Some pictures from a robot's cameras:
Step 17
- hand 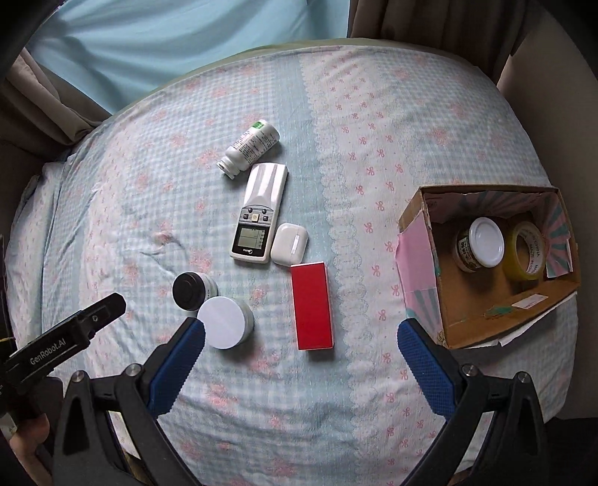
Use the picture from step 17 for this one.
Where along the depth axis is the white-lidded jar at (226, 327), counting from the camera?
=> 10.6 inches
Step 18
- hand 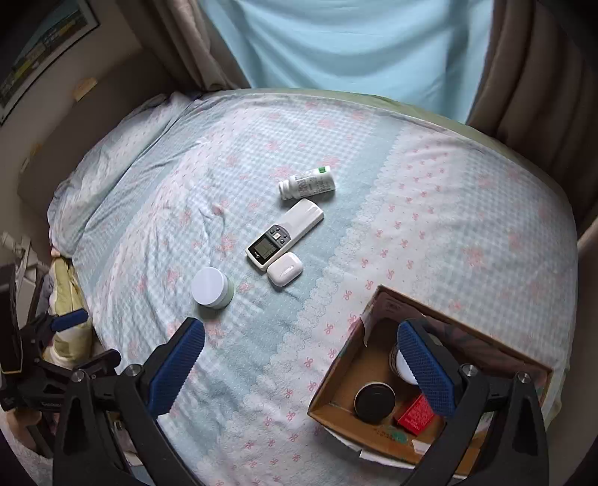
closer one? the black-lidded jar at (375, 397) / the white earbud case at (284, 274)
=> the black-lidded jar
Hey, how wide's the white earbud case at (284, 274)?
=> 2.5 inches
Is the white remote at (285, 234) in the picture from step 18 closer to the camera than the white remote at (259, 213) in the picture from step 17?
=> no
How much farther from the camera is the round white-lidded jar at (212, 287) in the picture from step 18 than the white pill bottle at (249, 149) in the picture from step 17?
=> 2.0 inches
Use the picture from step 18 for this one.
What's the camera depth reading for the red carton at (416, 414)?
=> 8.7 inches
